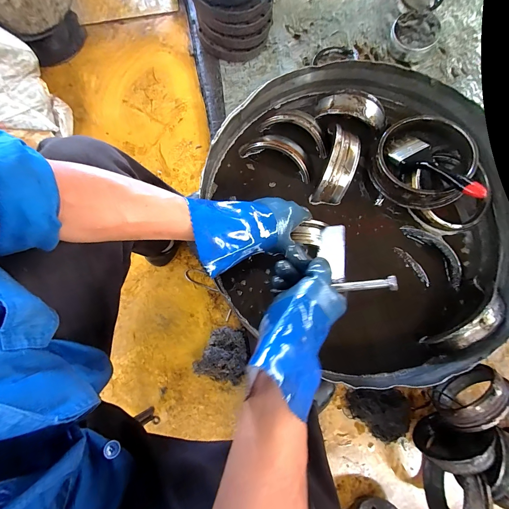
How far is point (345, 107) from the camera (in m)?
0.509
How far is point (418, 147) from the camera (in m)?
0.453
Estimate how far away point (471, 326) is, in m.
0.415
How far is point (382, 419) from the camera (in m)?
0.728
